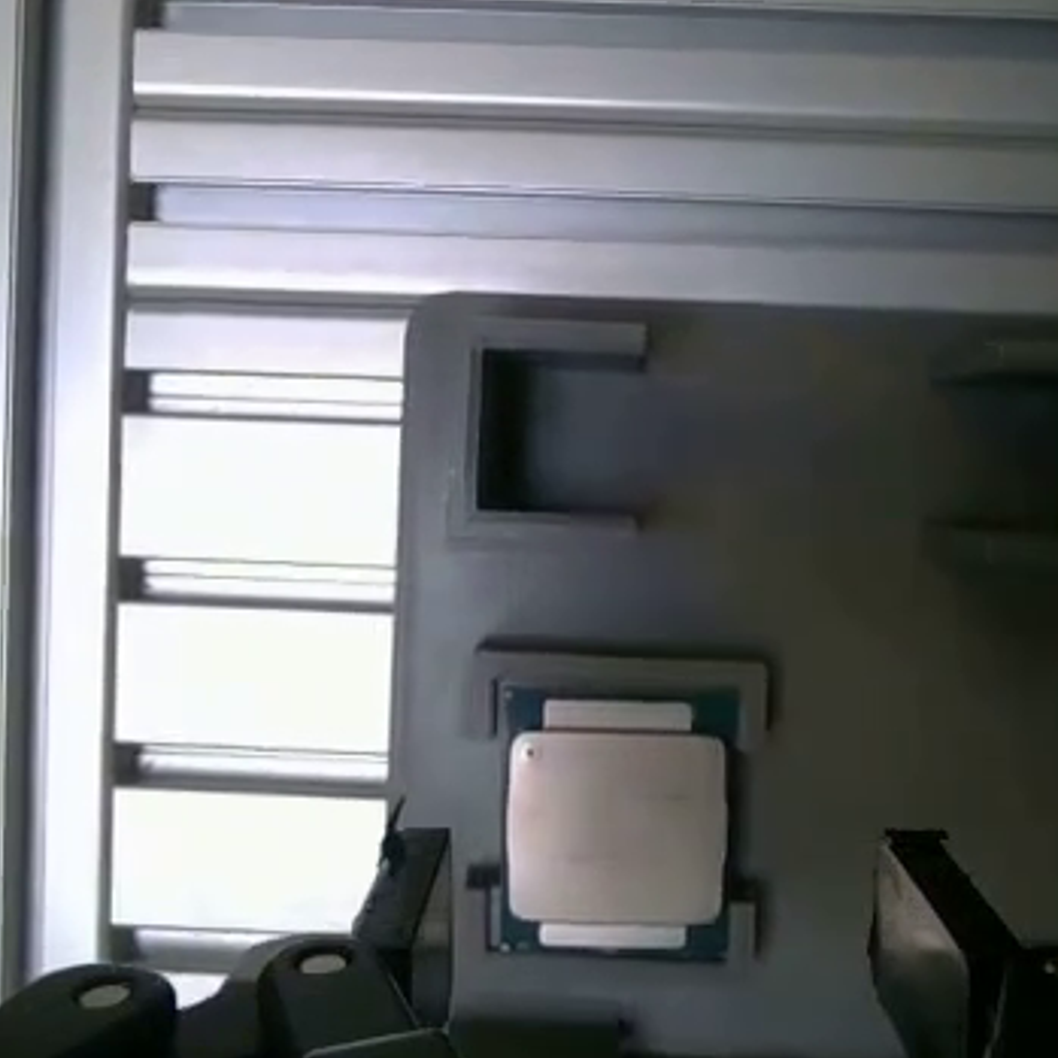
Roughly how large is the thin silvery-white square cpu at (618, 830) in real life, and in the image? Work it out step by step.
Real size ≈ 4.2 cm
Endpoints: (507, 830), (726, 830)
Size in pixels = 726 − 507 = 219 px
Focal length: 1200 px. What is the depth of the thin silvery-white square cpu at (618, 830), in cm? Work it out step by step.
Distance = focal length × real size ÷ size in pixels = 1200 × 4.2 ÷ 219 = 23.0 cm
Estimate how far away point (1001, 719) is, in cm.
24.4
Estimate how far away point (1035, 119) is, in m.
0.246
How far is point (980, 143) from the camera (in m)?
0.246
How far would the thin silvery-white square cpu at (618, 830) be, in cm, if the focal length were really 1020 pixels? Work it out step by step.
Distance = focal length × real size ÷ size in pixels = 1020 × 4.2 ÷ 219 = 19.6 cm
